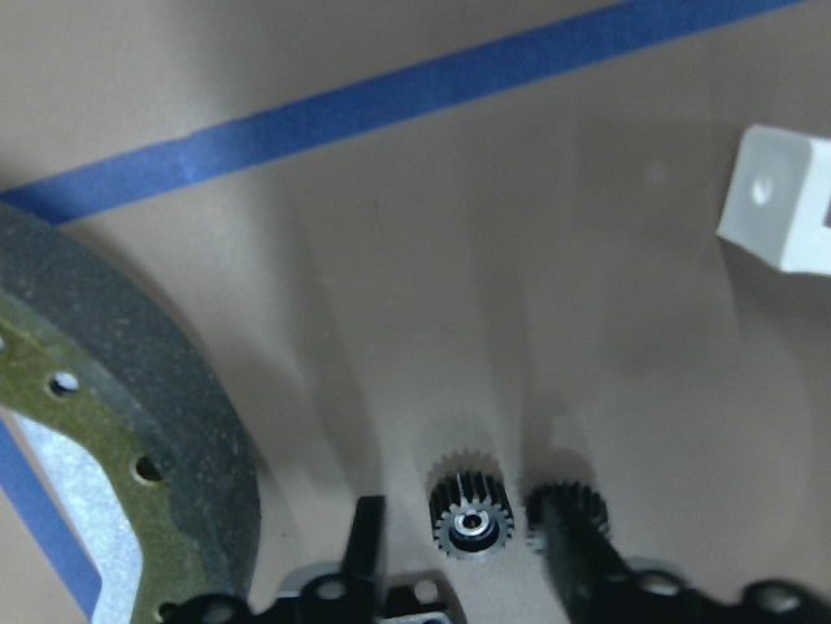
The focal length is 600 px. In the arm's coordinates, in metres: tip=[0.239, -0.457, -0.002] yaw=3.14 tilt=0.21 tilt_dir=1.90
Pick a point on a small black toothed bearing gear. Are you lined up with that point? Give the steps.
Small black toothed bearing gear: at (471, 516)
Where the gripper would land: (465, 530)
Gap right in the picture ≈ 0.001 m
Gap up in the picture ≈ 0.005 m
Picture right, in the arm's axes = (cos(yaw), sin(yaw)) = (cos(3.14), sin(3.14)) = (-1.000, 0.002)
Picture up, in the arm's axes = (-sin(yaw), cos(yaw)) = (-0.002, -1.000)
Move = gap right × picture right + gap up × picture up = 0.001 × (-1.000, 0.002) + 0.005 × (-0.002, -1.000) = (-0.001, -0.005) m
New position = tip + move = (0.239, -0.457) + (-0.001, -0.005) = (0.238, -0.462) m
Distance to move = √((-0.001)² + (-0.005)²) = 0.005 m
Lined up (within 0.02 m)? 0.005 < 0.02, so yes
